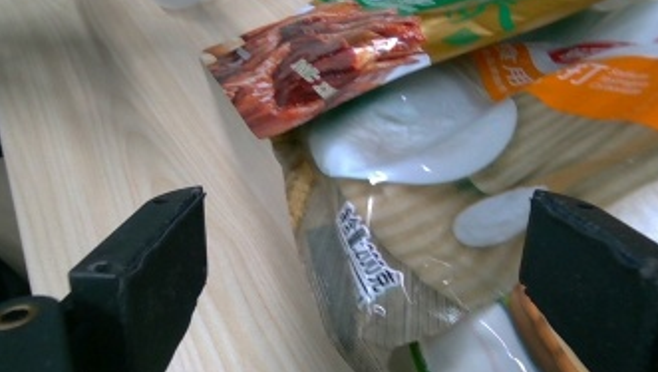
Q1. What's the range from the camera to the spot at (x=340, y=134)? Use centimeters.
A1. 16.2 centimeters

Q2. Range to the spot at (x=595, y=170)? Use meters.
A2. 0.119 meters

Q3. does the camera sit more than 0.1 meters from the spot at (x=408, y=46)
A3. yes

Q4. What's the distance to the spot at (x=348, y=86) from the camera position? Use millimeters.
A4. 171 millimeters

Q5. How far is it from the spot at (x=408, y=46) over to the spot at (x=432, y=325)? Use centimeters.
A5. 12.4 centimeters

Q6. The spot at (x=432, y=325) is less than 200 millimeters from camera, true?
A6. yes

